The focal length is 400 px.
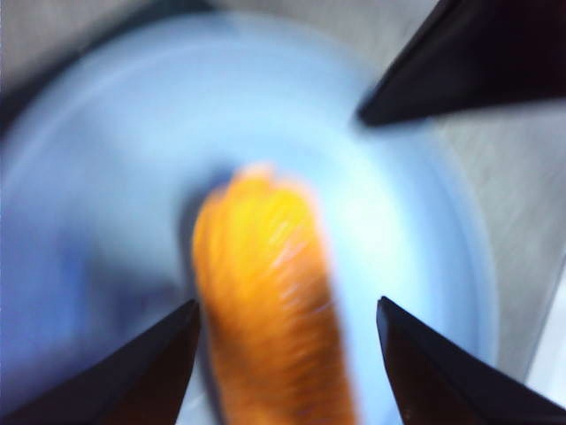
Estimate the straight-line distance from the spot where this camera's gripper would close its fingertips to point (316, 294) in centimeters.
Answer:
1.9

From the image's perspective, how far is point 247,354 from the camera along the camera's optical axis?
0.449ft

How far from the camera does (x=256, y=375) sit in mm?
135

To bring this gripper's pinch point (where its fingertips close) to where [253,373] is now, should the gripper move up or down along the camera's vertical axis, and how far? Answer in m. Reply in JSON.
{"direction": "down", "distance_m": 0.024}

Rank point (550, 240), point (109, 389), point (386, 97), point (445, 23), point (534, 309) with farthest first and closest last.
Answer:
point (550, 240), point (534, 309), point (386, 97), point (445, 23), point (109, 389)

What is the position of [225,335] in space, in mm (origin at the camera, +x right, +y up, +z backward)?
(-22, -43, -141)

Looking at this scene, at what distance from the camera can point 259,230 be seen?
140 mm

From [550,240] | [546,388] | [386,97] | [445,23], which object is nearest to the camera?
[445,23]

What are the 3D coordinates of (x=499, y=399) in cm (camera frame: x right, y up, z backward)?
(3.7, -3.3, -7.1)

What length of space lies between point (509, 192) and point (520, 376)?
0.544 ft

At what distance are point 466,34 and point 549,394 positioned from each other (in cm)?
31.6

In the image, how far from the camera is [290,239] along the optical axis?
0.141 meters

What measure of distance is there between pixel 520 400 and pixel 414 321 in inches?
1.34

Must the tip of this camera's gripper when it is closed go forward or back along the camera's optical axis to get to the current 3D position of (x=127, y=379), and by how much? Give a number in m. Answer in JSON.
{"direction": "back", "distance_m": 0.044}

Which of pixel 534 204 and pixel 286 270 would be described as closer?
pixel 286 270

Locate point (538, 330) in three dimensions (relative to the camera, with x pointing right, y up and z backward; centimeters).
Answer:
(20.9, -9.9, -33.9)

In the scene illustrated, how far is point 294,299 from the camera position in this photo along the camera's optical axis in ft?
0.447

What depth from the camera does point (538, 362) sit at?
326 millimetres

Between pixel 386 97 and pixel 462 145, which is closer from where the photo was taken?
pixel 386 97

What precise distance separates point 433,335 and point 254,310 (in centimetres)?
6.2

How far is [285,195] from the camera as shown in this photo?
14.9 centimetres

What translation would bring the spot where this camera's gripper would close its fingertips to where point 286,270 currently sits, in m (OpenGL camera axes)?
(-0.002, 0.010, -0.014)

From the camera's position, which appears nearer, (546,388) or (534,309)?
(546,388)

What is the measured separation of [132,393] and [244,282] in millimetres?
61

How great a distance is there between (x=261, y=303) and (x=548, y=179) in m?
0.394

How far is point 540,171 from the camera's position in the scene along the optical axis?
1.351 feet

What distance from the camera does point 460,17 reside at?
12.8 cm
